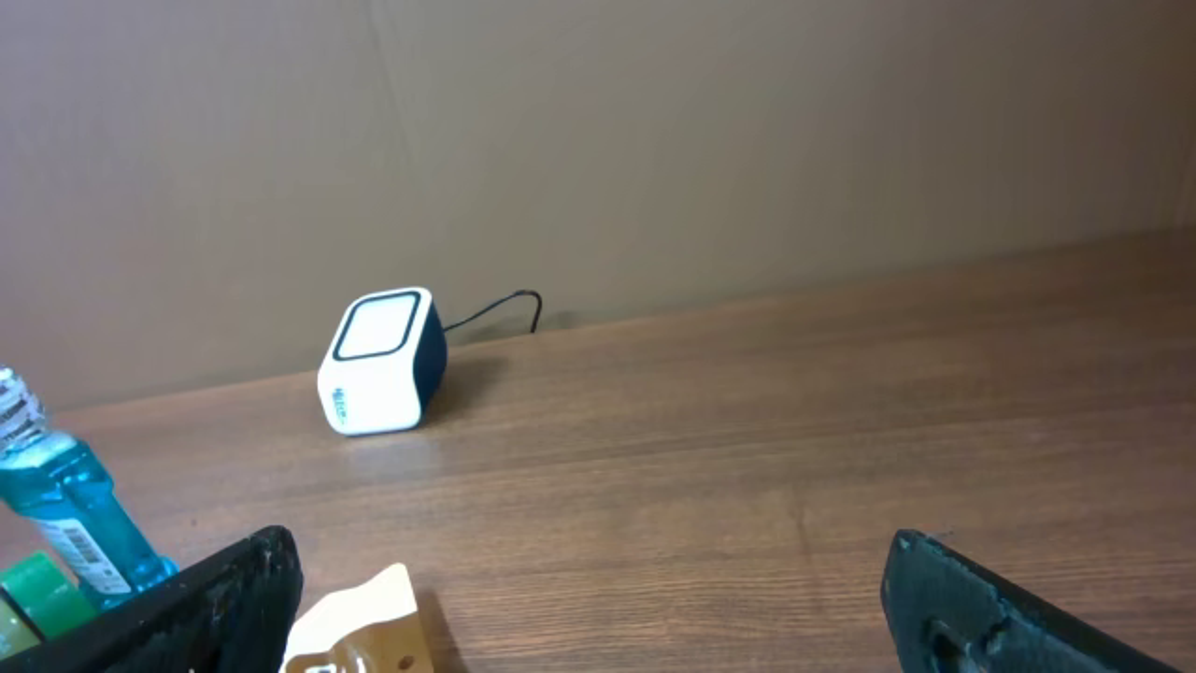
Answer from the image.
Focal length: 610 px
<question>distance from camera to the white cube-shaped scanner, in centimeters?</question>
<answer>51.5 cm</answer>
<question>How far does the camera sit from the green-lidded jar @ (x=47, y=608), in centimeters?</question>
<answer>32.6 cm</answer>
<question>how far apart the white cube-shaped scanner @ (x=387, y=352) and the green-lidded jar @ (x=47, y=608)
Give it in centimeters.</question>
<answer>26.1 cm</answer>
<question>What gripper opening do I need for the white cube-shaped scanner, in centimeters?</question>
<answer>10.9 cm</answer>
